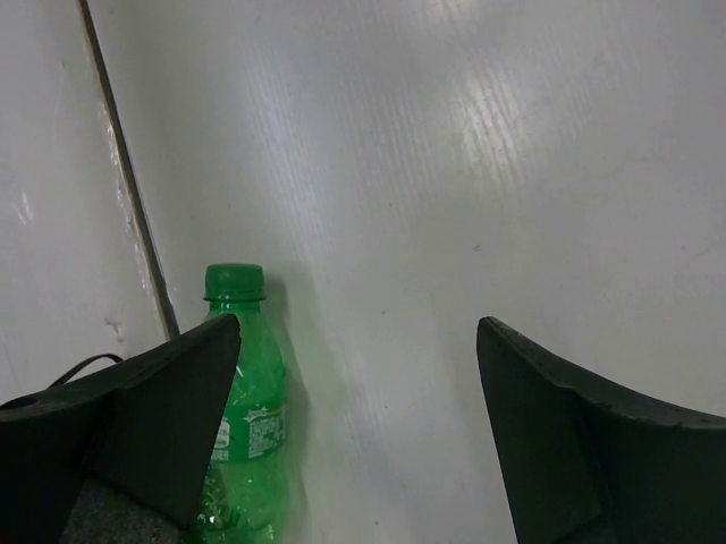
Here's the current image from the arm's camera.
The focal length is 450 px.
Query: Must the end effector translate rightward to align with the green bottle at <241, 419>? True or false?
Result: false
